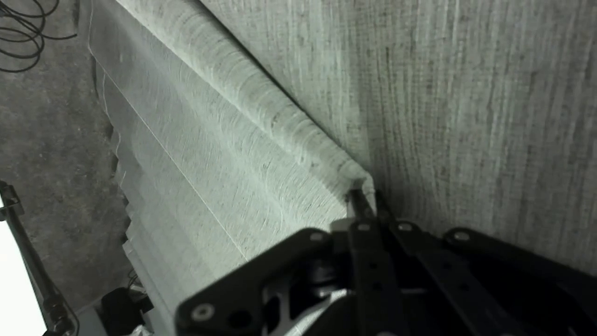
Question: Could you estimate how far the point at <77, 32> is from the camera (feet)?
Answer: 4.8 feet

Question: From this vantage point, how far off is the point at <35, 108> (feet)?
Answer: 5.2 feet

Question: Could you check if the point at <98, 128> is closer to the camera than 3 feet?
Answer: no

Question: What is the distance between the camera and the point at <191, 319> (feet)?
Answer: 0.3 feet

Question: is the point at <281, 310> behind the point at <479, 302> depth-wise
Answer: yes

Question: What's the distance from my viewpoint to the point at <60, 19> (feet)?
Answer: 4.6 feet

